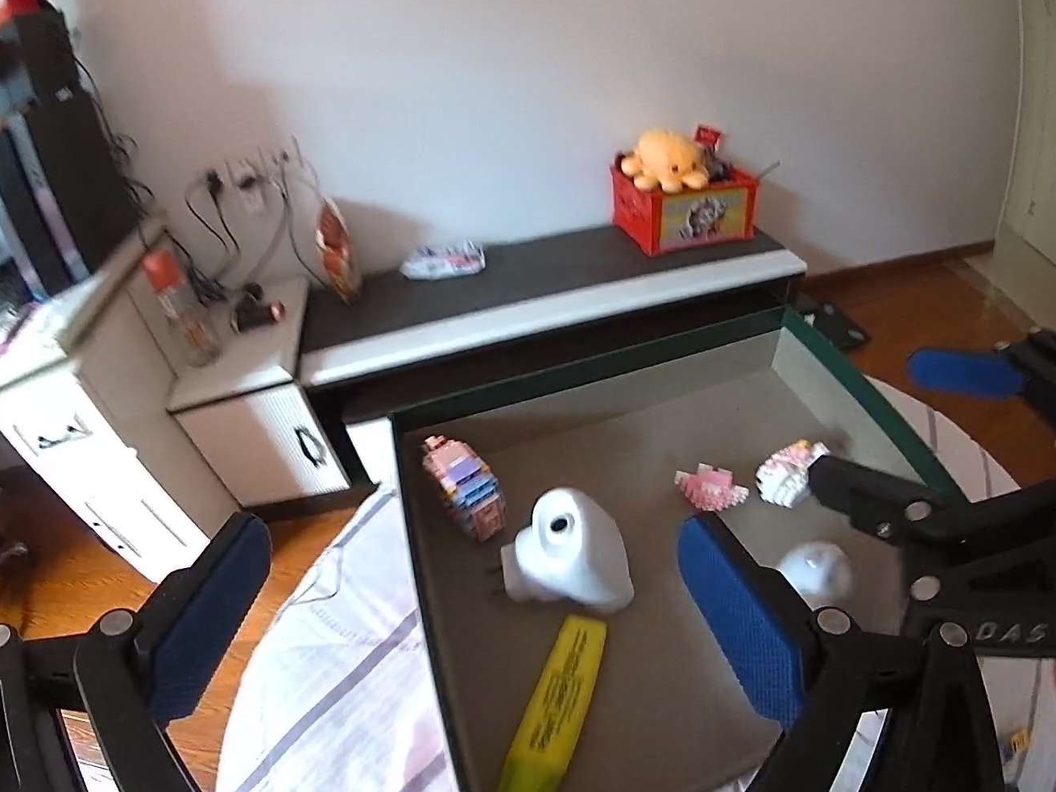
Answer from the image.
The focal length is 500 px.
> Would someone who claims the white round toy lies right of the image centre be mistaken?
no
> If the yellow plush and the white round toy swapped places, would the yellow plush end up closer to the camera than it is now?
yes
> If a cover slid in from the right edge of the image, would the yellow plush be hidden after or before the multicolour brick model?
before
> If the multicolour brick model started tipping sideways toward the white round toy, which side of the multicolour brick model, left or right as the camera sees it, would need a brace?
right
